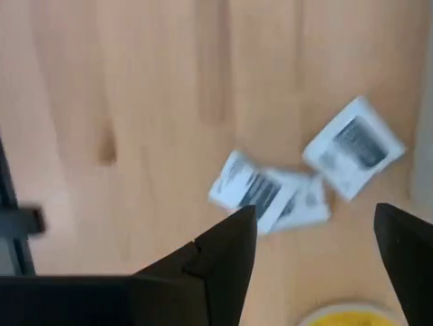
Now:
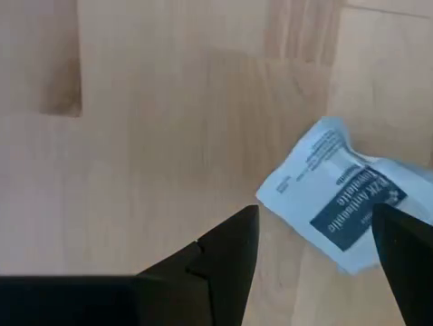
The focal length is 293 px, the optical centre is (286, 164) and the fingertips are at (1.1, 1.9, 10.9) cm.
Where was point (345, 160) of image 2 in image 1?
[247, 172]
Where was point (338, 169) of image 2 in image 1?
[245, 177]
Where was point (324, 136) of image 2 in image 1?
[234, 162]
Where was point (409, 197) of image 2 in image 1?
[287, 188]
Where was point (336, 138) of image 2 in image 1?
[237, 161]
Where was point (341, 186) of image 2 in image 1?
[248, 186]
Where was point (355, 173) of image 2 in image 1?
[254, 179]
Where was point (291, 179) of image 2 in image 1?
[223, 185]
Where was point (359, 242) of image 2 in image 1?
[263, 217]
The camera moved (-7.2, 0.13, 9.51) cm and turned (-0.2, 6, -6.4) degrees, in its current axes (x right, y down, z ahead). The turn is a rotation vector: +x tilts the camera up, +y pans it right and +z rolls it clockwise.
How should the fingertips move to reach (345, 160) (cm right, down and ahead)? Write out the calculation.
In image 1: (247, 172)
Lens distortion: small
With the camera's turn undone = (247, 172) rotated by (0.2, -6, 6.4) degrees = (215, 165)
Disparity in x = 215 - 345 = -130 px
Pixels from centre = 215 - 286 = -71 px
Depth = (focal length * move right - pixels from centre * move ahead) / disparity = (293 * (-7.2) - (-71) * 9.51) / (-130) = (-2109.6 - (-675.21)) / (-130) = -1434.39 / (-130) = 11.0 cm
Right of the camera = (x - centre x) * depth / focal length = (345 - 286) * 11.0 / 293 = 2.2 cm
Down from the camera = (y - centre y) * depth / focal length = (160 - 164) * 11.0 / 293 = -0.2 cm
Offset = (right, down, depth) - fingertips = (2.2, -0.2, 11.0) - (1.1, 1.9, 10.9) = (1.1, -2.1, 0.1) cm
Would the fingertips close on that exact spot? no
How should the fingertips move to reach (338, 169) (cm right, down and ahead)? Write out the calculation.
In image 1: (245, 177)
Lens distortion: small
With the camera's turn undone = (245, 177) rotated by (0.2, -6, 6.4) degrees = (212, 170)
Disparity in x = 212 - 338 = -126 px
Pixels from centre = 212 - 286 = -74 px
Depth = (focal length * move right - pixels from centre * move ahead) / disparity = (293 * (-7.2) - (-74) * 9.51) / (-126) = (-2109.6 - (-703.74)) / (-126) = -1405.86 / (-126) = 11.2 cm
Right of the camera = (x - centre x) * depth / focal length = (338 - 286) * 11.2 / 293 = 2.0 cm
Down from the camera = (y - centre y) * depth / focal length = (169 - 164) * 11.2 / 293 = 0.2 cm
Offset = (right, down, depth) - fingertips = (2.0, 0.2, 11.2) - (1.1, 1.9, 10.9) = (0.9, -1.7, 0.3) cm
Would the fingertips close on that exact spot? maybe
